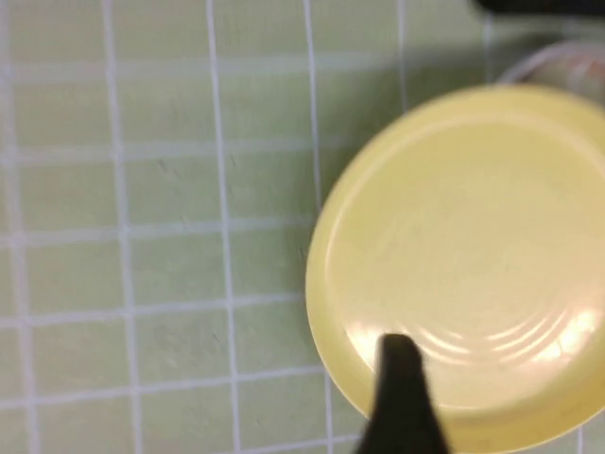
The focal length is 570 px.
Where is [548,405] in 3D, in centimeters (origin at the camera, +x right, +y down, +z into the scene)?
(14.6, 9.9, 33.5)

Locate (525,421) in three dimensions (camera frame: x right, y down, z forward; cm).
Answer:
(13.1, 10.8, 33.2)

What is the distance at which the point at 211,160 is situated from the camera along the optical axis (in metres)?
0.309

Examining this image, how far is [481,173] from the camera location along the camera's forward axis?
327 mm

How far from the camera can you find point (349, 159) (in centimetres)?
32.2

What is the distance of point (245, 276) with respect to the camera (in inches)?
12.24

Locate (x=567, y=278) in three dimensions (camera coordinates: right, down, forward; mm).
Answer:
(158, 26, 338)

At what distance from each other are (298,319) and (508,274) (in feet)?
0.408

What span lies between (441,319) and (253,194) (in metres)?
0.128

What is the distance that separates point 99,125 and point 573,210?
27.0 cm

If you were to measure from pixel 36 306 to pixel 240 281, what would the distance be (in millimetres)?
104

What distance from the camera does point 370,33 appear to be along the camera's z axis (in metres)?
0.323

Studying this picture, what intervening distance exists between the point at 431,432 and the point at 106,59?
282 millimetres

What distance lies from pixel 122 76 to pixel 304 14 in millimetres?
105

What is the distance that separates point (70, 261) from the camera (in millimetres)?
297

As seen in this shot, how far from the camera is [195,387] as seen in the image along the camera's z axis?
0.308 meters

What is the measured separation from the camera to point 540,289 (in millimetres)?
335

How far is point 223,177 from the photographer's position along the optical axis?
310 mm
